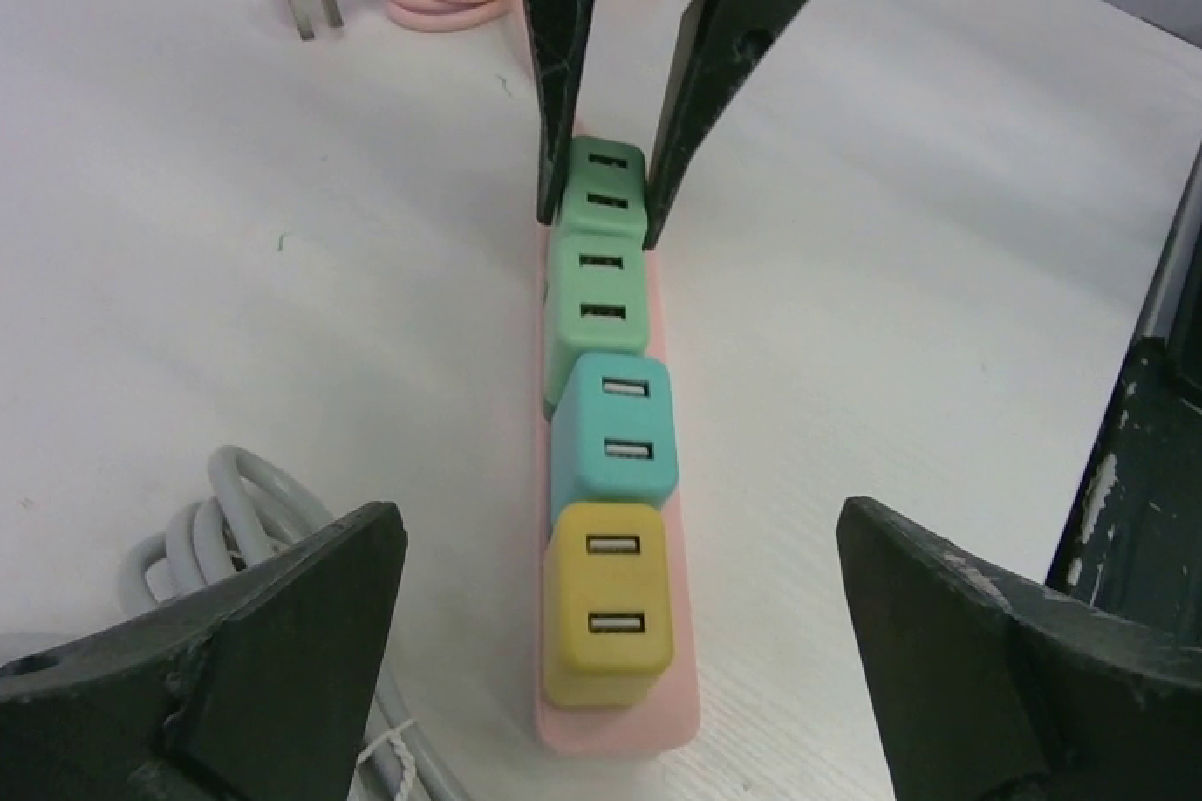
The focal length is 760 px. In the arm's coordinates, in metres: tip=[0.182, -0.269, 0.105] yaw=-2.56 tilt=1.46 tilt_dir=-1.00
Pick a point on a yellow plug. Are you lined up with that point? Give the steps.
Yellow plug: pixel (606, 575)
Where the gripper would land if lowered straight down: (608, 562)
Offset right in the picture ≈ -0.001 m
Offset up in the picture ≈ -0.003 m
Picture right, in the arm's axes = (cos(yaw), sin(yaw)) = (cos(-2.56), sin(-2.56)) = (-0.836, -0.549)
Picture up, in the arm's axes = (-sin(yaw), cos(yaw)) = (0.549, -0.836)
Move = offset right × picture right + offset up × picture up = -0.001 × (-0.836, -0.549) + (-0.003) × (0.549, -0.836) = (-0.001, 0.003) m
Target = tip + move = (0.182, -0.269) + (-0.001, 0.003) = (0.181, -0.266) m
Distance to move = √((-0.001)² + 0.003²) = 0.003 m
Lined up (within 0.02 m)? 0.003 < 0.02, so yes
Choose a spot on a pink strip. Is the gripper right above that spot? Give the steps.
Pink strip: pixel (648, 728)
Where the gripper would land if lowered straight down: (608, 562)
Offset right in the picture ≈ 0.016 m
Offset up in the picture ≈ -0.025 m
Picture right, in the arm's axes = (cos(yaw), sin(yaw)) = (cos(-2.56), sin(-2.56)) = (-0.836, -0.549)
Picture up, in the arm's axes = (-sin(yaw), cos(yaw)) = (0.549, -0.836)
Move = offset right × picture right + offset up × picture up = 0.016 × (-0.836, -0.549) + (-0.025) × (0.549, -0.836) = (-0.027, 0.012) m
Target = tip + move = (0.182, -0.269) + (-0.027, 0.012) = (0.155, -0.257) m
Distance to move = √((-0.027)² + 0.012²) = 0.030 m
Lined up (within 0.02 m)? 0.030 ≥ 0.02, so no
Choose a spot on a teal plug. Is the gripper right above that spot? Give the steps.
Teal plug: pixel (611, 458)
Where the gripper would land if lowered straight down: (608, 562)
Offset right in the picture ≈ 0.000 m
Offset up in the picture ≈ 0.026 m
Picture right, in the arm's axes = (cos(yaw), sin(yaw)) = (cos(-2.56), sin(-2.56)) = (-0.836, -0.549)
Picture up, in the arm's axes = (-sin(yaw), cos(yaw)) = (0.549, -0.836)
Move = offset right × picture right + offset up × picture up = 0.000 × (-0.836, -0.549) + 0.026 × (0.549, -0.836) = (0.014, -0.022) m
Target = tip + move = (0.182, -0.269) + (0.014, -0.022) = (0.196, -0.291) m
Distance to move = √(0.014² + (-0.022)²) = 0.026 m
Lined up (within 0.02 m)? 0.026 ≥ 0.02, so no
